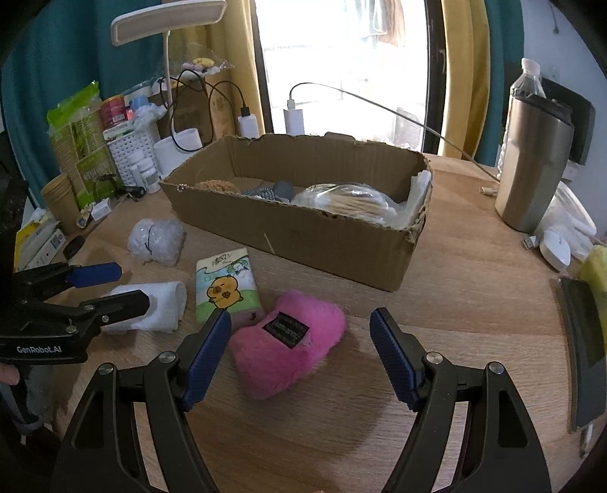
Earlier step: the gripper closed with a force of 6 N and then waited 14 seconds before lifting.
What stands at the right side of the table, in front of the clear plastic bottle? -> It is a silver metallic tumbler with a dark lid.
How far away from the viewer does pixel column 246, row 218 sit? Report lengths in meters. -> 0.181 metres
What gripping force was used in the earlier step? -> The gripper closed with a force of 6 N.
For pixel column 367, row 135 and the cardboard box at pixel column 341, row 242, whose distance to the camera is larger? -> Pixel column 367, row 135
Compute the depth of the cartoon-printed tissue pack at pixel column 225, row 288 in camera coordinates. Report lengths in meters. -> 0.156 metres
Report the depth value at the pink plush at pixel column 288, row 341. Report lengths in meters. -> 0.118 metres
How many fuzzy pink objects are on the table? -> One
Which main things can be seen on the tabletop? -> The tabletop holds an open cardboard box, a fuzzy pink item, a cartoon-printed pack, a rolled white cloth, a metallic tumbler and a lamp, among other things.
